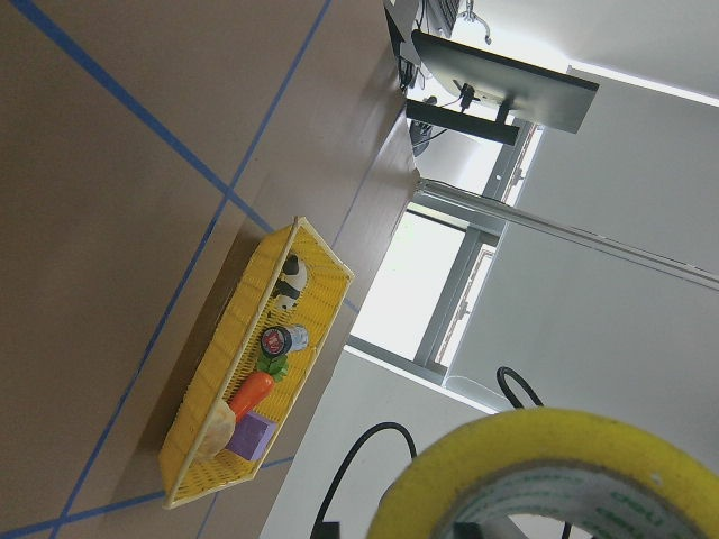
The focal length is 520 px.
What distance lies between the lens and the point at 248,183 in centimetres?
64.0

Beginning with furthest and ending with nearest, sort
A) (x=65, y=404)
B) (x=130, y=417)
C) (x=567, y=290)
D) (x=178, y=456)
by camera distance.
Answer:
(x=567, y=290) → (x=178, y=456) → (x=130, y=417) → (x=65, y=404)

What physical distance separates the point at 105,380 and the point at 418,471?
0.481m

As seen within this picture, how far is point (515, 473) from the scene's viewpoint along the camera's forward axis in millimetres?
140

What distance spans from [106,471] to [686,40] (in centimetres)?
252.0

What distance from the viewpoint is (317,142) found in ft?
2.521

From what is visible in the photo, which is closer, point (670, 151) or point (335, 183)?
point (335, 183)

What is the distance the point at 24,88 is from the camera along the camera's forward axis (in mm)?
344

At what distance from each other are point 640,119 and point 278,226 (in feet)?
7.788

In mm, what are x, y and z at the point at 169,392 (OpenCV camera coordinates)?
(-237, 150, 648)

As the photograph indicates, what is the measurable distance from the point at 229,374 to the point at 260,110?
318 millimetres

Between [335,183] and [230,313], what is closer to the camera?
[230,313]

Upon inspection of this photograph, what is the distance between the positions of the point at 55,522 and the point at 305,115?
1.823 feet

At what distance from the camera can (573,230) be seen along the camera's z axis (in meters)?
1.281

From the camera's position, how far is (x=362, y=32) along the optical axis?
76.8 cm

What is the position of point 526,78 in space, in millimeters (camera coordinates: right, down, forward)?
(277, -322, 867)

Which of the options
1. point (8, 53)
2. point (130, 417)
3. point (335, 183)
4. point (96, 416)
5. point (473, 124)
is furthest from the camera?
point (473, 124)

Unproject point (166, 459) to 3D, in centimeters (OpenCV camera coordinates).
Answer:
(-24.2, 23.6, 65.4)

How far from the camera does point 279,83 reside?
61.8 centimetres

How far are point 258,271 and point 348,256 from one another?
429 millimetres

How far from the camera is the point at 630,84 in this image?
2.546m

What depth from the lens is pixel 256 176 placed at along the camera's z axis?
65.1 centimetres

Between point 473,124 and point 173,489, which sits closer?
point 173,489
